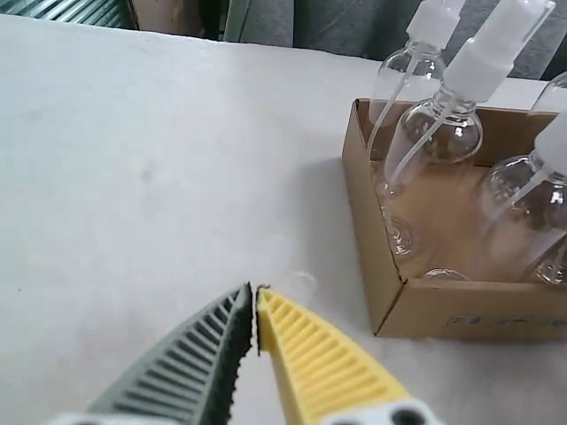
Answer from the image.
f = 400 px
Q1. Quick one: depth of the box near x=390, y=293?
A1. The camera sees the box near x=390, y=293 at a depth of 183 millimetres.

Q2. Find out if pixel x=93, y=385 is farther than 270 millimetres from the camera
Yes or no?
A2. No.

Q3. Camera-to-pixel x=95, y=330 range?
A3. The distance from the camera to pixel x=95, y=330 is 199 millimetres.

Q4. distance camera pixel x=382, y=303
A4. Measured from the camera, pixel x=382, y=303 is 194 millimetres away.

Q5. What depth does the camera see pixel x=236, y=189 at?
A5. Pixel x=236, y=189 lies at roughly 275 millimetres from the camera.

Q6. Let me know whether pixel x=18, y=171 is farther from the camera than 100 millimetres. Yes or no?
A6. Yes.

